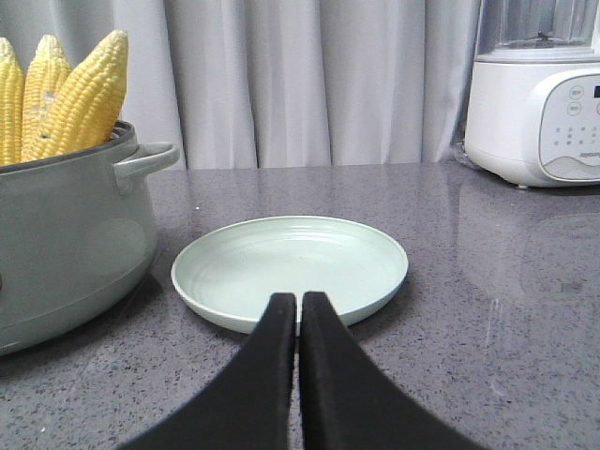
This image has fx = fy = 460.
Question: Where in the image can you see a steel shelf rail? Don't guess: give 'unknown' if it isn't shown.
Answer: unknown

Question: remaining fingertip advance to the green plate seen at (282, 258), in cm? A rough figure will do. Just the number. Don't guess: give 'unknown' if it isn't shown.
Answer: 30

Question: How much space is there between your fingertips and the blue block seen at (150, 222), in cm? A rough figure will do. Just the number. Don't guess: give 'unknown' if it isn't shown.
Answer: unknown

